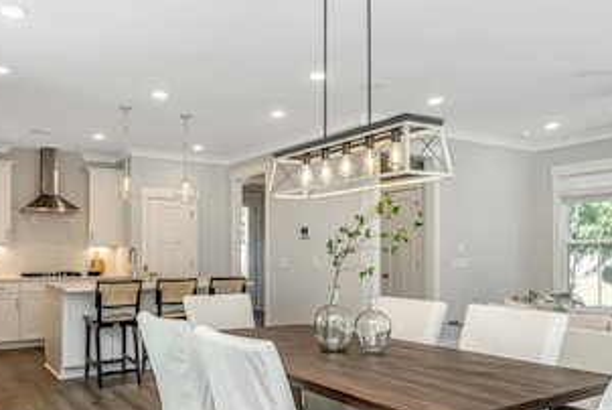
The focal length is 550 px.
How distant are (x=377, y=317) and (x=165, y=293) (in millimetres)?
3174

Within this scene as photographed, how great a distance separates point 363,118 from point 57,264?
4588 millimetres

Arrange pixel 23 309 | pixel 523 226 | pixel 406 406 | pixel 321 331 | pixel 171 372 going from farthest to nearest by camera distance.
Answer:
pixel 523 226 → pixel 23 309 → pixel 321 331 → pixel 171 372 → pixel 406 406

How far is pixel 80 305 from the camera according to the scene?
5043 millimetres

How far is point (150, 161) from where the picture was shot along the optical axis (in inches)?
293

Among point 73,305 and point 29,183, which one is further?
point 29,183

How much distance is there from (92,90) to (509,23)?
332 cm

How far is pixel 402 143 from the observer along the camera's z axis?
2.73 m

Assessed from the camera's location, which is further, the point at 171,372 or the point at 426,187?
the point at 426,187

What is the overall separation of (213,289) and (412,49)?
9.66ft

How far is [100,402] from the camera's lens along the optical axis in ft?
13.3

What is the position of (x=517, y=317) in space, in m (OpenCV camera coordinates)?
(0.97, 0.54, 2.68)

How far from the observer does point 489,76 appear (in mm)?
5026

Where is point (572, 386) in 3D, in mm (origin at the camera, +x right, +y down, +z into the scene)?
(862, 610, 1883)

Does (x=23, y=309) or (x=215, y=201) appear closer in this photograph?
(x=23, y=309)

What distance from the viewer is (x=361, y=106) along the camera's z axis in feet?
18.6

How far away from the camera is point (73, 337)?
4.95 m

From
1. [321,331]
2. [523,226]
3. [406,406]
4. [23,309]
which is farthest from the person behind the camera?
[523,226]

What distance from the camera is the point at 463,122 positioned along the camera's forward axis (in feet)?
21.8

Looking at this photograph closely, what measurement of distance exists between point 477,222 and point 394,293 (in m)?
1.37

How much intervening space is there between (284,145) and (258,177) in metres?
0.98

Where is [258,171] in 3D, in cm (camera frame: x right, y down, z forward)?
(-69, -41, 758)

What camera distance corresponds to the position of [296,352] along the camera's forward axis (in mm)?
2469
